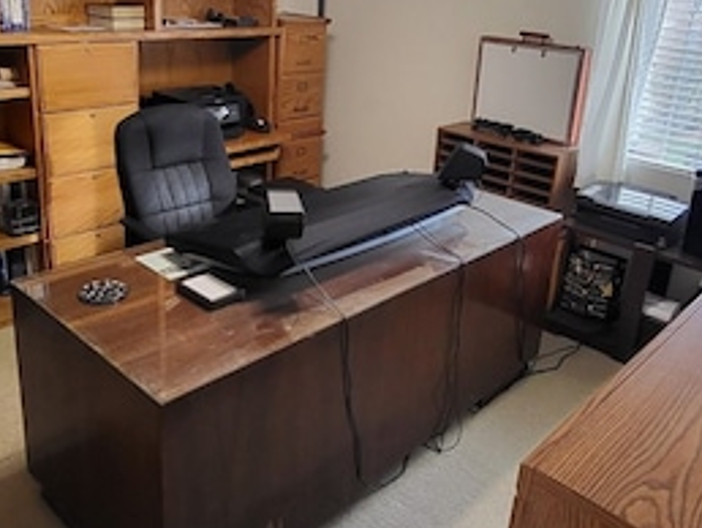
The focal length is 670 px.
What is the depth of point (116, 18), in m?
3.102
